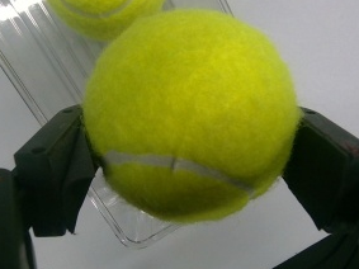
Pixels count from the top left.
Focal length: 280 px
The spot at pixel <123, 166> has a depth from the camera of 6.8 centimeters.
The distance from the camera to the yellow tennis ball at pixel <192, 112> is 5.9 centimeters.
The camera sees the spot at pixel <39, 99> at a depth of 18.8 centimeters.
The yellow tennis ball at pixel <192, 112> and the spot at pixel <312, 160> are 4.8 centimeters apart.
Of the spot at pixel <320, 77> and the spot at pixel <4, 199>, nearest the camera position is the spot at pixel <4, 199>.
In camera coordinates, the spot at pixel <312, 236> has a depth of 24.3 centimeters.
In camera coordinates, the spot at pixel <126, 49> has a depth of 6.9 centimeters.
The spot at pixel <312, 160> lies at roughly 8.5 centimeters from the camera.
